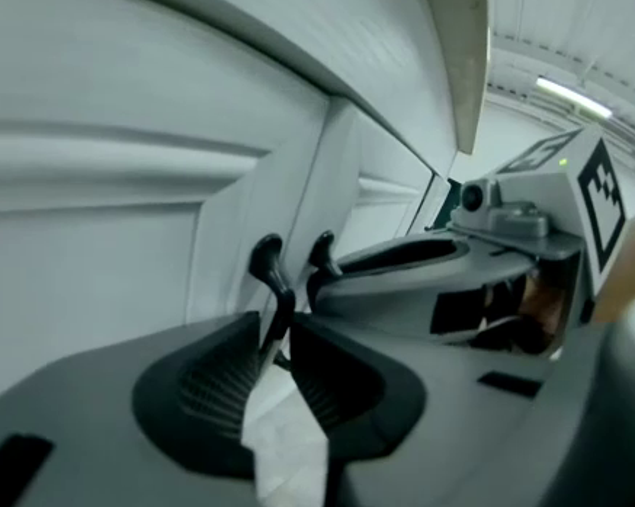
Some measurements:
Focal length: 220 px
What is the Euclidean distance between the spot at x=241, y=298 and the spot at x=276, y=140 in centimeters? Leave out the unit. 7.6
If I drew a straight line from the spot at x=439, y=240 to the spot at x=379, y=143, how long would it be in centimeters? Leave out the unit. 7.1
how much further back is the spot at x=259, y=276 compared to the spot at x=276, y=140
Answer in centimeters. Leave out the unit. 2.3
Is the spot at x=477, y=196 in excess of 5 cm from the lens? yes
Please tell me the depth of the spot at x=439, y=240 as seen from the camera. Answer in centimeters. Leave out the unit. 13.2
